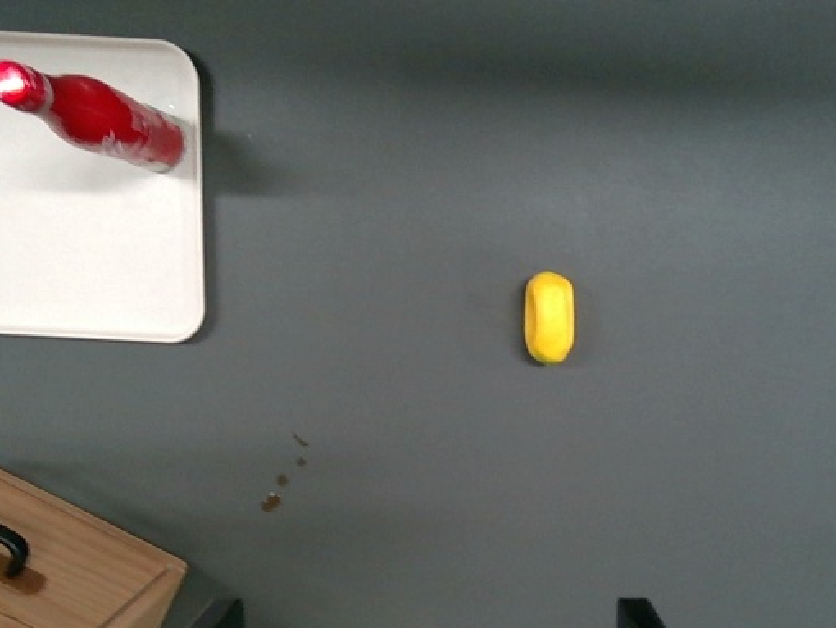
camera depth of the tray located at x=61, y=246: 58.9 centimeters
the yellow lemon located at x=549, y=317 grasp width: 4.7 centimeters
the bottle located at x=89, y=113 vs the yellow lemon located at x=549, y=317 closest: the bottle
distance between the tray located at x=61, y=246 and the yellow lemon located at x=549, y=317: 46.1 centimeters
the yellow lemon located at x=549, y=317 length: 8.4 centimeters
